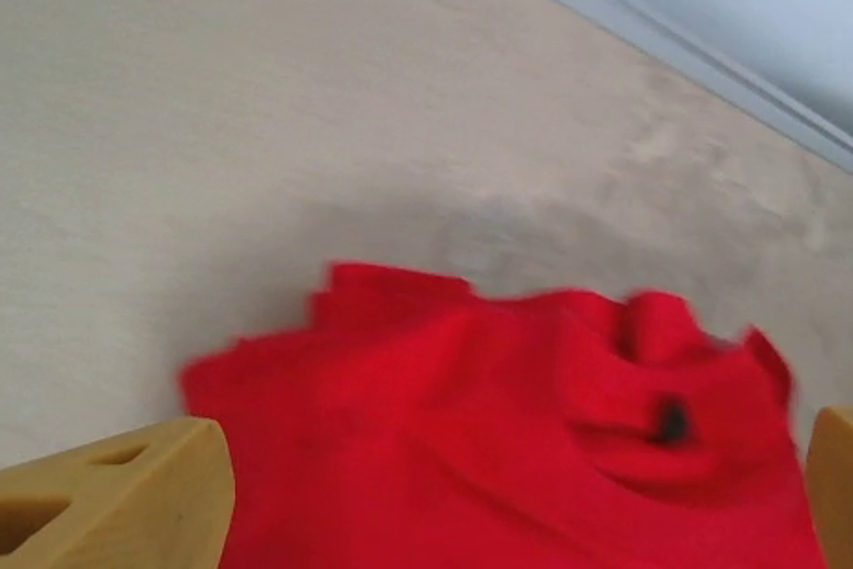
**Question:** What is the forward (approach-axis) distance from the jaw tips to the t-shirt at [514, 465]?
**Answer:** Something like 0.087 m.

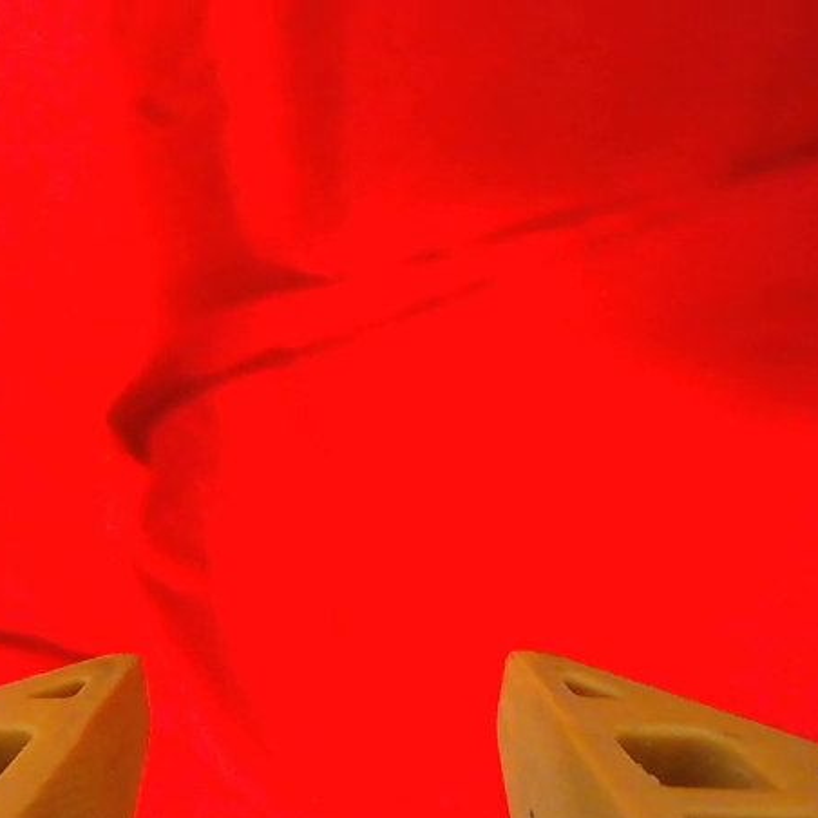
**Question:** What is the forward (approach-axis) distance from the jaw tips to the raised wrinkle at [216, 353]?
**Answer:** Something like 0.093 m.

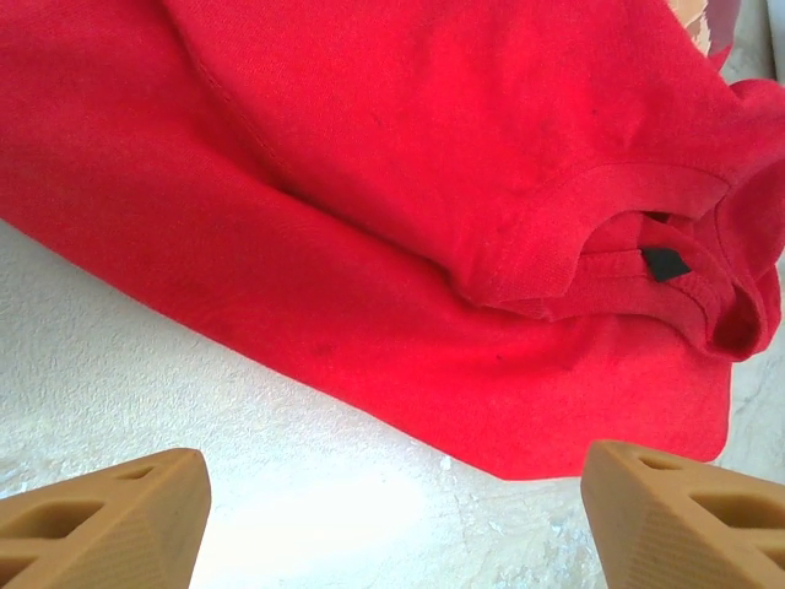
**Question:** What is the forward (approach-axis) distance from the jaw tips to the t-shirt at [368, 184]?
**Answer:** Something like 0.075 m.

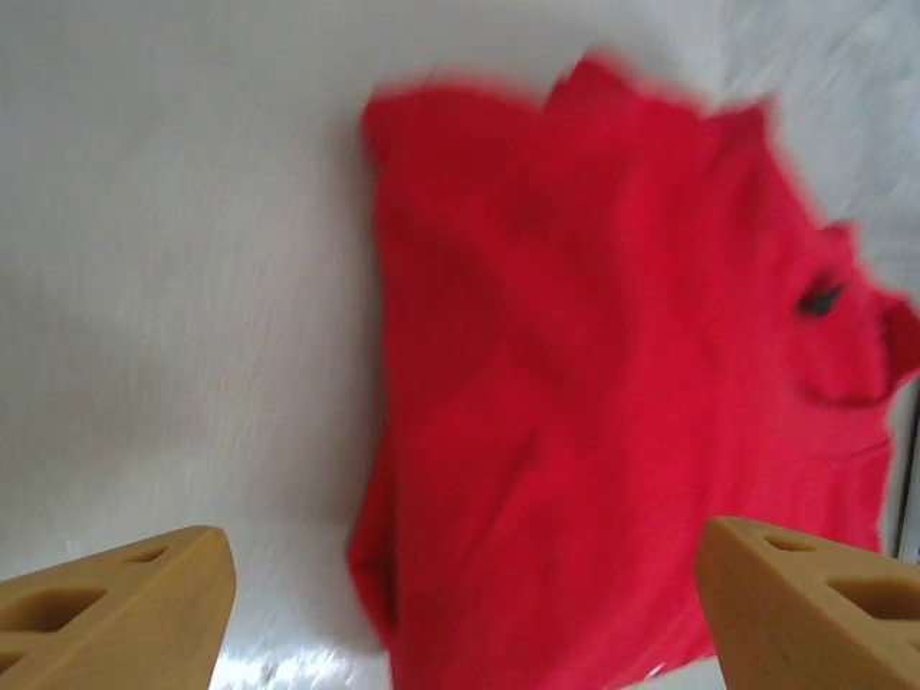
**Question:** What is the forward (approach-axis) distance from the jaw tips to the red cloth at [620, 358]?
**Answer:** Something like 0.041 m.

